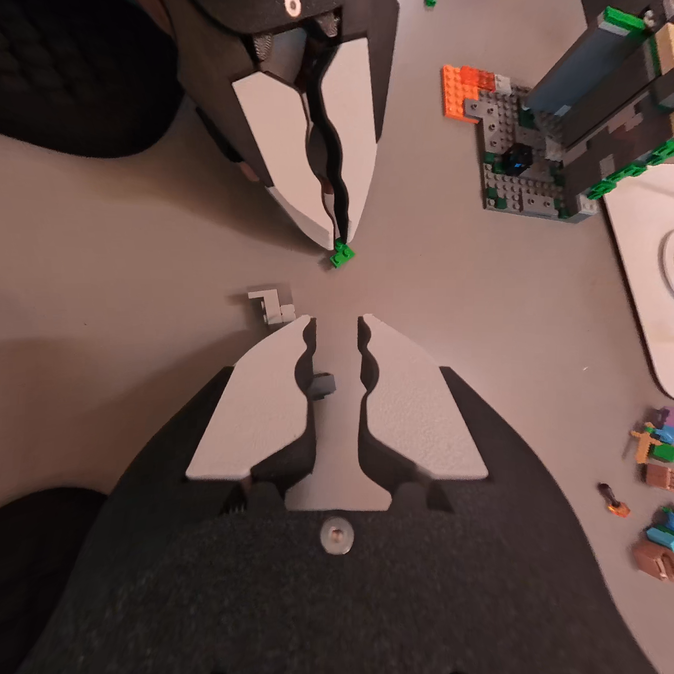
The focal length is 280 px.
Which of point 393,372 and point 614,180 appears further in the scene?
point 614,180

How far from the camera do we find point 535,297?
232 mm

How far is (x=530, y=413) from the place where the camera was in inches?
8.43

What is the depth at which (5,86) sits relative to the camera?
0.152 m

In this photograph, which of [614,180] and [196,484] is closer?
[196,484]

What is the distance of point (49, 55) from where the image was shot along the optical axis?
15.8 centimetres

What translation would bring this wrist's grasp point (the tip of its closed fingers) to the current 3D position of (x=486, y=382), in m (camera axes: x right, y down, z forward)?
(0.111, 0.042, 0.066)

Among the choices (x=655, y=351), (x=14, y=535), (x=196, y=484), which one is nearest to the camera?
(x=196, y=484)

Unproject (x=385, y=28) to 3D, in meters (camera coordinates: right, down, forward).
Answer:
(0.022, -0.137, 0.125)

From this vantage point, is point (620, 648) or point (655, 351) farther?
point (655, 351)

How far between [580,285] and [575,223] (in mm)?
59

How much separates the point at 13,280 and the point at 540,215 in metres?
0.369

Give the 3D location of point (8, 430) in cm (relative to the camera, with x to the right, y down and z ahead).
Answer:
(-16.8, 4.8, 14.5)

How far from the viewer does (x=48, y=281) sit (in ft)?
0.521

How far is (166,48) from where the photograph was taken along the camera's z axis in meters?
0.177

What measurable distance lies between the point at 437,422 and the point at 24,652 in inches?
7.82

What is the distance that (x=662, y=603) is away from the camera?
21.3cm

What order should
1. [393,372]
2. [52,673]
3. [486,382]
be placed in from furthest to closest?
[486,382], [393,372], [52,673]

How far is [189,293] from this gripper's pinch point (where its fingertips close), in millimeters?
98

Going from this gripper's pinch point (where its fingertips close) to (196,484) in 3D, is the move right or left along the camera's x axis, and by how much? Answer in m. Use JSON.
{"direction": "left", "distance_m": 0.031}

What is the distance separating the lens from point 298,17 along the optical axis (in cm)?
10.9

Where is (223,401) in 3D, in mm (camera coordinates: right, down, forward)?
(-33, 18, 81)

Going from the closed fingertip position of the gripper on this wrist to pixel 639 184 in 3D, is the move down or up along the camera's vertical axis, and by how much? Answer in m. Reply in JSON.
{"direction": "up", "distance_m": 0.139}

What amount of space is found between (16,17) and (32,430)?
228mm

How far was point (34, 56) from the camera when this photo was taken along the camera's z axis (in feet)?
0.514

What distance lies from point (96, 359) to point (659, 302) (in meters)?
0.441

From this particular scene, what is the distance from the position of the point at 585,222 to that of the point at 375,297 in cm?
22.0
